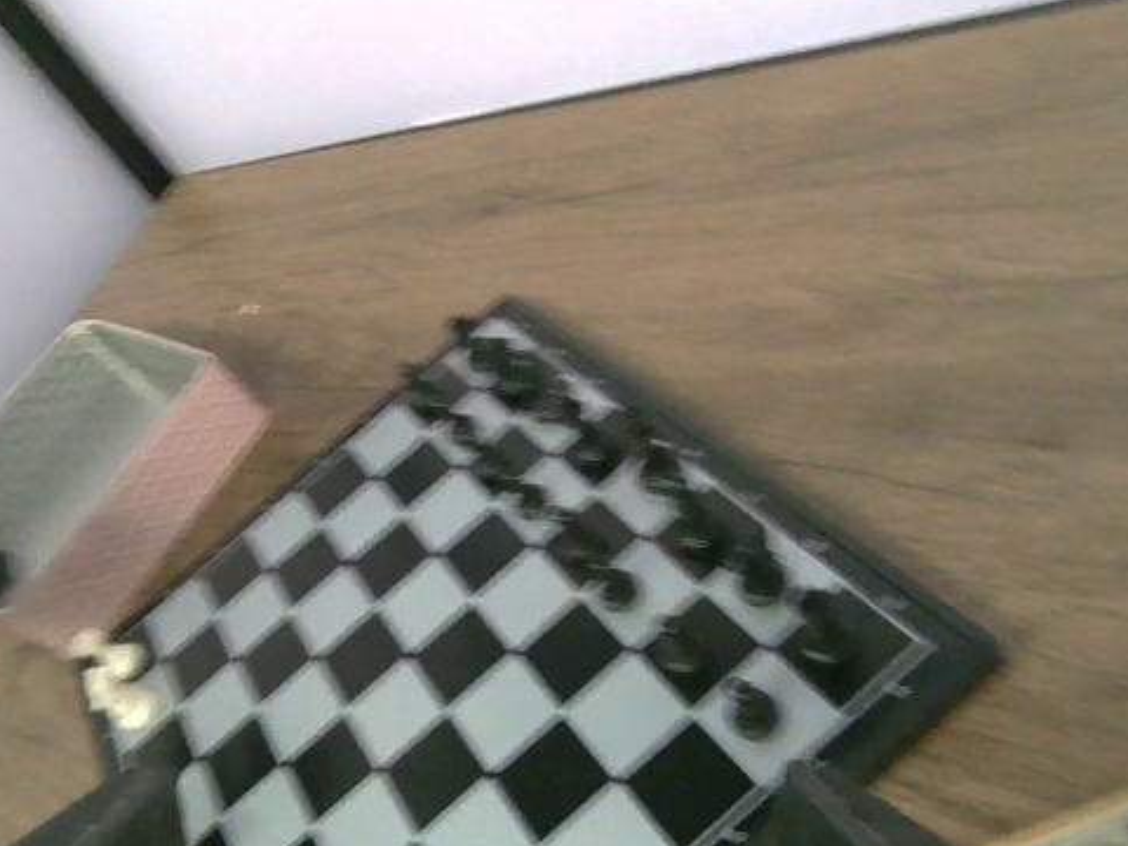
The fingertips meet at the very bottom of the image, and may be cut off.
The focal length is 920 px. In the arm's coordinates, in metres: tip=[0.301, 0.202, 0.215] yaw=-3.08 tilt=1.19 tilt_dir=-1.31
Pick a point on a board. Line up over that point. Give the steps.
Board: pixel (480, 717)
Spot straight below the gripper: below the image
Offset right in the image ≈ -0.089 m
Offset up in the image ≈ 0.115 m
Image right, in the arm's axes = (cos(yaw), sin(yaw)) = (cos(-3.08), sin(-3.08)) = (-0.998, -0.062)
Image up, in the arm's axes = (-sin(yaw), cos(yaw)) = (0.062, -0.998)
Move = offset right · image right + offset up · image up = -0.089 · (-0.998, -0.062) + 0.115 · (0.062, -0.998) = (0.096, -0.109) m
New position = tip + move = (0.301, 0.202) + (0.096, -0.109) = (0.397, 0.093) m
Length of the move = √(0.096² + (-0.109)²) = 0.145 m
Lined up to begin with (within 0.02 m)? 0.145 ≥ 0.02, so no
